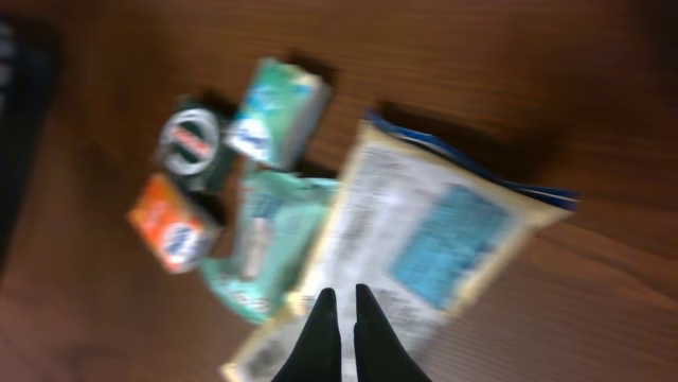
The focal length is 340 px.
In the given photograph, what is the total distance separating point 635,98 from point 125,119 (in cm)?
41.9

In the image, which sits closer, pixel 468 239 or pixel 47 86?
pixel 468 239

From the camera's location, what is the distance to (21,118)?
0.382 meters

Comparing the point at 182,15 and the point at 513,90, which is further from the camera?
the point at 182,15

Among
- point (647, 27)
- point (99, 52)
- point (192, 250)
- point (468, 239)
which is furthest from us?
point (99, 52)

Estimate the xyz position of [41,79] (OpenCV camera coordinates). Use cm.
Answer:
(-33.7, -12.6, 39.0)

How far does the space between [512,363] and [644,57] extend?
0.640 feet

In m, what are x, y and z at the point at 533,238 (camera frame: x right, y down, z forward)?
(0.121, 0.030, 0.209)

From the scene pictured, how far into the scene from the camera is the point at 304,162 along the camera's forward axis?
271 mm

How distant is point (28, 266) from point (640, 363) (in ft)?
1.834

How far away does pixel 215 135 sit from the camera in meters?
0.276

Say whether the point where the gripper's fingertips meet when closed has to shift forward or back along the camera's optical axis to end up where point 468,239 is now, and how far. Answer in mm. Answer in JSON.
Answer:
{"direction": "forward", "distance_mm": 66}

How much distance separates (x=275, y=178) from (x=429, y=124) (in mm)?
115

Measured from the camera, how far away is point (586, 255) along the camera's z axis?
199 mm

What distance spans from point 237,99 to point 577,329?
11.62 inches

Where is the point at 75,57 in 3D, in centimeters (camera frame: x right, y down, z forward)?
(-29.7, -15.0, 38.9)

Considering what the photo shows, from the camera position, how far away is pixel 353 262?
0.625 ft

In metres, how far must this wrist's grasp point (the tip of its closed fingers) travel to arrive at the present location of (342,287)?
0.102

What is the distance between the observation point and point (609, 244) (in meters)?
0.195

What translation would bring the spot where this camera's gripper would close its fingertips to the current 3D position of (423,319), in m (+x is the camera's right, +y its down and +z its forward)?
(0.040, 0.024, 0.061)

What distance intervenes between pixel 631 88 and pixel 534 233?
10.0 centimetres

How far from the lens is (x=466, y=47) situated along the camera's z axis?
9.17 inches

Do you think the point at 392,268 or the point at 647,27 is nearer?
the point at 392,268

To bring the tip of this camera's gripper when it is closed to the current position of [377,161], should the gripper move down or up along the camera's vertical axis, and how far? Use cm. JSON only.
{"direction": "up", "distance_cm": 5.1}

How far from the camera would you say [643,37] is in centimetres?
19.7

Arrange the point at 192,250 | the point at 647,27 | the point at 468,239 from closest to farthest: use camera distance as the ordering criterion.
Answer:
the point at 468,239 → the point at 647,27 → the point at 192,250

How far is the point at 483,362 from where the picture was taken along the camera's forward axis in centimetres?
21.4
